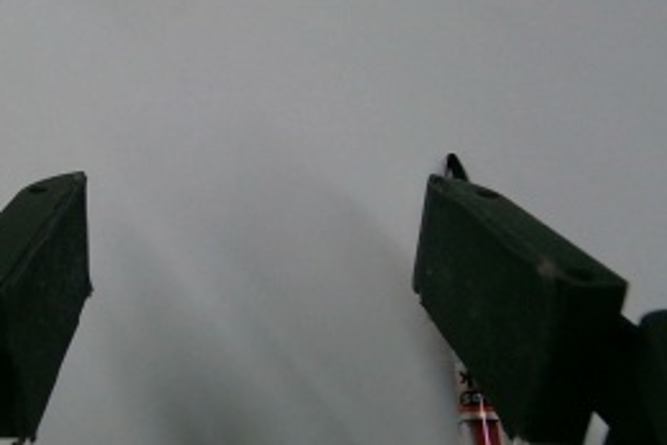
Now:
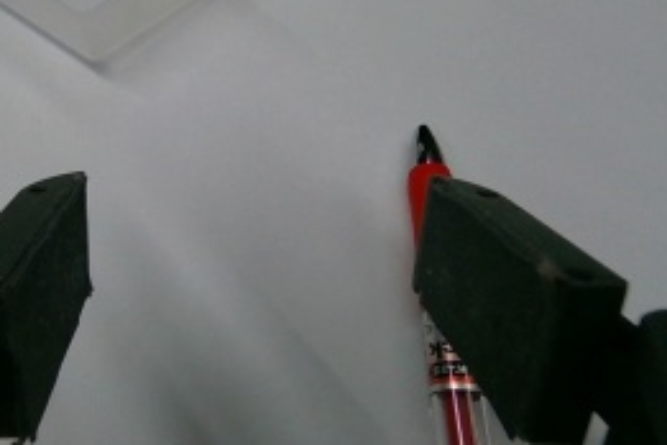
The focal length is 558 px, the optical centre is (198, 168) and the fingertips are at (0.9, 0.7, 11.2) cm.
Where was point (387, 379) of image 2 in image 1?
[401, 400]
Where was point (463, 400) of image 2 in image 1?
[494, 429]
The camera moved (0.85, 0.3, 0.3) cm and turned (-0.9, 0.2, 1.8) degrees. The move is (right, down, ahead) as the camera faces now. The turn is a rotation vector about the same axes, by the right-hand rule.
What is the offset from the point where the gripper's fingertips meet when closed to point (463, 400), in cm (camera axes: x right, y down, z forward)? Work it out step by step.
Match in image 1: (494, 429)
Lens distortion: small
Corrected for the turn = (494, 429) rotated by (0.9, -0.2, -1.8) degrees = (497, 409)
Shift in x = 497 - 463 = 34 px
Pixels from centre = 497 - 198 = 299 px
Depth = (focal length * move right - pixels from centre * move ahead) / shift = (558 * 0.85 - 299 * 0.3) / 34 = (474.3 - 89.7) / 34 = 384.6 / 34 = 11.3 cm
Right of the camera = (x - centre x) * depth / focal length = (463 - 198) * 11.3 / 558 = 5.4 cm
Down from the camera = (y - centre y) * depth / focal length = (400 - 168) * 11.3 / 558 = 4.7 cm
Offset = (right, down, depth) - fingertips = (5.4, 4.7, 11.3) - (0.9, 0.7, 11.2) = (4.5, 4.0, 0.1) cm
Would closing now pinch that exact spot? no
